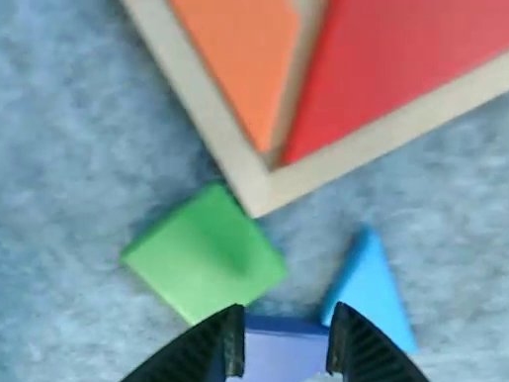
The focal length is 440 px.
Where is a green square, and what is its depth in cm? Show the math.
Location: (207, 259)
Opposite edges: (161, 297), (255, 223)
Span in the image = √((255 - 161)² + (297 - 223)²) = 120 px
True span ≈ 3.5 cm
Depth = focal length × true span / span in the image = 440 × 3.5 / 120 = 12.8 cm
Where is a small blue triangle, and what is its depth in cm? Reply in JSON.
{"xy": [365, 285], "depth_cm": 13.9}
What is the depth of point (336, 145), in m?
0.12
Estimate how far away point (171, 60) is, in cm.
10.8
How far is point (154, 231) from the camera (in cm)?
12.3
